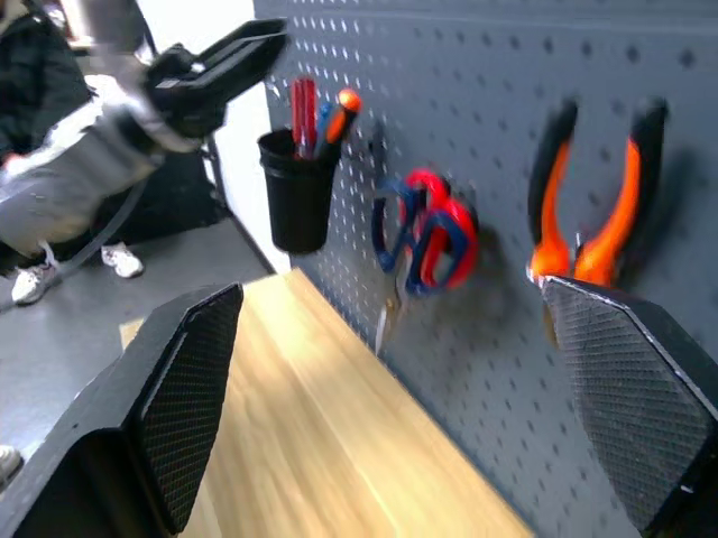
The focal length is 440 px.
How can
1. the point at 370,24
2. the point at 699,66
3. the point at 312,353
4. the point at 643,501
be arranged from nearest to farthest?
the point at 643,501 < the point at 699,66 < the point at 370,24 < the point at 312,353

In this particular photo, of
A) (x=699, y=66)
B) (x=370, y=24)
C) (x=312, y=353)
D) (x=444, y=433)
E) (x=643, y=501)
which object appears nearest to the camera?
(x=643, y=501)

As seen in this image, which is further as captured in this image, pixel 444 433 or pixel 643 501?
pixel 444 433

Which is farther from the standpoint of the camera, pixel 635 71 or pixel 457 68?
pixel 457 68

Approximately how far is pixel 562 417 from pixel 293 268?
56.9 centimetres

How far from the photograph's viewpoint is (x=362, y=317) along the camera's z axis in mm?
593

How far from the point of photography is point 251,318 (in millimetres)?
636

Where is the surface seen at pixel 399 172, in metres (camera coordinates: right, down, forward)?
(0.045, -0.090, 0.410)

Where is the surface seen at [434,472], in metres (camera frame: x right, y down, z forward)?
(0.079, 0.195, 0.421)

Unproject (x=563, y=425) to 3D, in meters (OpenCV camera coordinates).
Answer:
(0.160, 0.118, 0.331)

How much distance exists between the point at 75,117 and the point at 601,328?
0.368 metres

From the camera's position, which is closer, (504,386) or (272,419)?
(504,386)

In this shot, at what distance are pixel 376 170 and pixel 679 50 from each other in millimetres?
285

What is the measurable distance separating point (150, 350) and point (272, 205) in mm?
397

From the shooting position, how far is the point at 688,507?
6.4 centimetres

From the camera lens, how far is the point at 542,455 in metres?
0.362

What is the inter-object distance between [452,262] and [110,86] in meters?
0.273

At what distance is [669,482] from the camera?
6.5cm

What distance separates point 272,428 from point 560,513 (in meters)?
0.283

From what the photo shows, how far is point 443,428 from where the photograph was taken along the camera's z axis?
0.472 metres

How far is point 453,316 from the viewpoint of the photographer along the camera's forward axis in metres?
0.410

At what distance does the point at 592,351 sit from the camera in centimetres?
8.5

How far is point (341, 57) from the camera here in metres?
0.433
